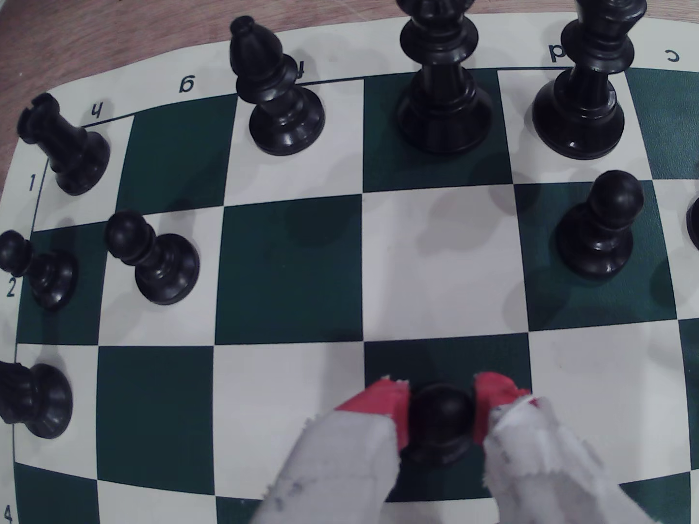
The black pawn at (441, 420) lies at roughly 10.7 cm from the camera.
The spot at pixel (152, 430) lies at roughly 13.6 cm from the camera.
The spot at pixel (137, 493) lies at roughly 13.1 cm from the camera.
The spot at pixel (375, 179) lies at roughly 14.8 cm from the camera.
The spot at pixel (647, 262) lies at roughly 12.8 cm from the camera.
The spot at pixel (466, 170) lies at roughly 14.4 cm from the camera.
